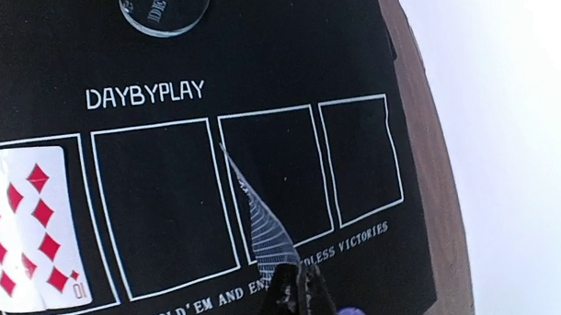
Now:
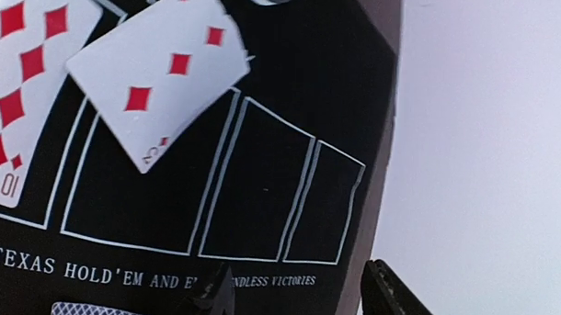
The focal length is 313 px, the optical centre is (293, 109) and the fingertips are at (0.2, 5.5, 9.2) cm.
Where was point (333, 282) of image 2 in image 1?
[409, 216]
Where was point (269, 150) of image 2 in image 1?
[268, 144]
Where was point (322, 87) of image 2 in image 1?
[292, 56]
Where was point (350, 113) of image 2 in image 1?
[339, 57]
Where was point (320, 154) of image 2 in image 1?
[325, 116]
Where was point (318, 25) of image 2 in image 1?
[254, 4]
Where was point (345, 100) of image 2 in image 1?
[325, 50]
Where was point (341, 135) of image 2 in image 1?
[339, 84]
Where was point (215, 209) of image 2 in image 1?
[242, 220]
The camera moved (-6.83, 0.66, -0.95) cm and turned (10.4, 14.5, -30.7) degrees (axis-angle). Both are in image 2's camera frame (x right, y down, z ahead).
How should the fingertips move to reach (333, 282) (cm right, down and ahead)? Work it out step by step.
Match in image 1: (409, 216)
Lens distortion: large, but it has little effect on this depth
Without the rotation = (409, 216) rotated by (-10.4, -14.5, 30.7) degrees = (246, 304)
Parallax in x = 246 - 333 = -87 px
Pixels from centre = 246 - 293 = -47 px
Depth = (focal length * move right - pixels from centre * move ahead) / parallax = (313 * (-6.83) - (-47) * (-0.95)) / (-87) = (-2137.79 - 44.65) / (-87) = -2182.44 / (-87) = 25.1 cm
Right of the camera: about 3.6 cm
Down from the camera: about 15.6 cm
Offset = (right, down, depth) - fingertips = (3.6, 15.6, 25.1) - (0.2, 5.5, 9.2) = (3.4, 10.1, 15.9) cm
Between the fingers? no
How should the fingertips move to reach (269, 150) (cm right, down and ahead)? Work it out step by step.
Match in image 1: (268, 144)
Lens distortion: small
Without the rotation = (268, 144) rotated by (-10.4, -14.5, 30.7) degrees = (154, 163)
Parallax in x = 154 - 269 = -115 px
Pixels from centre = 154 - 293 = -139 px
Depth = (focal length * move right - pixels from centre * move ahead) / parallax = (313 * (-6.83) - (-139) * (-0.95)) / (-115) = (-2137.79 - 132.05) / (-115) = -2269.84 / (-115) = 19.7 cm
Right of the camera = (x - centre x) * depth / focal length = (269 - 293) * 19.7 / 313 = -1.5 cm
Down from the camera = (y - centre y) * depth / focal length = (150 - 109) * 19.7 / 313 = 2.6 cm
Offset = (right, down, depth) - fingertips = (-1.5, 2.6, 19.7) - (0.2, 5.5, 9.2) = (-1.7, -2.9, 10.5) cm
Between the fingers? no
